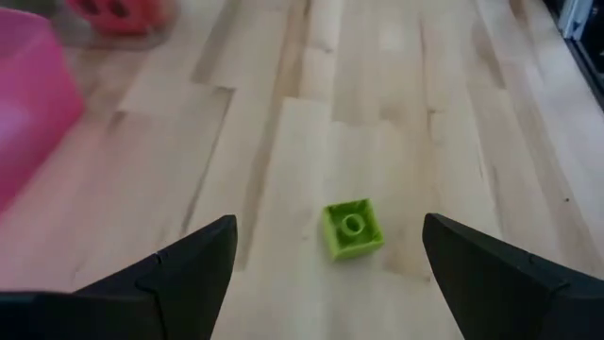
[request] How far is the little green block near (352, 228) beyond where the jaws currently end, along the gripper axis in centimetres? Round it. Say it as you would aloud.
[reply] eight centimetres
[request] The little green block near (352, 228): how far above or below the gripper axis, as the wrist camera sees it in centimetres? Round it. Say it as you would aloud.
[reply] down: five centimetres
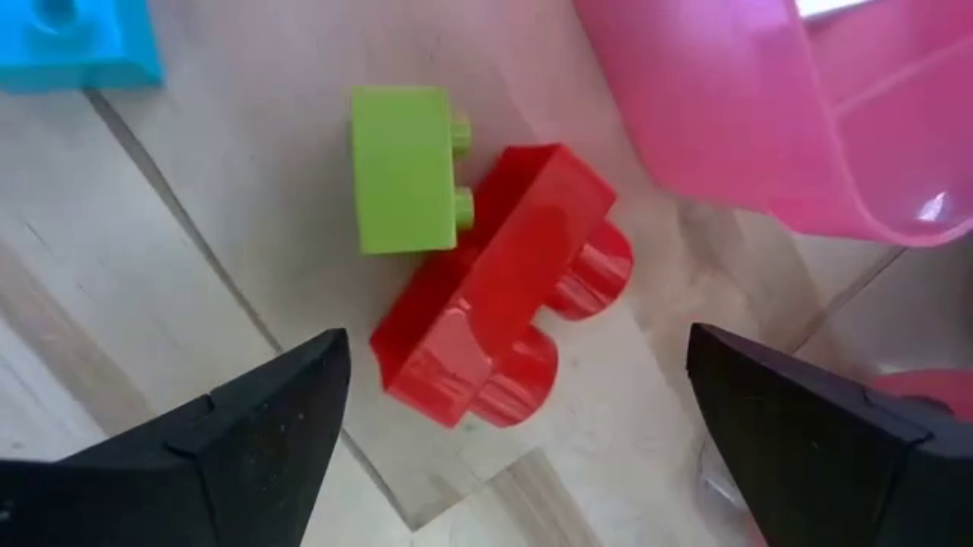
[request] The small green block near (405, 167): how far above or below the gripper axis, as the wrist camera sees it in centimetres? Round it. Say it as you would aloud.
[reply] up: four centimetres
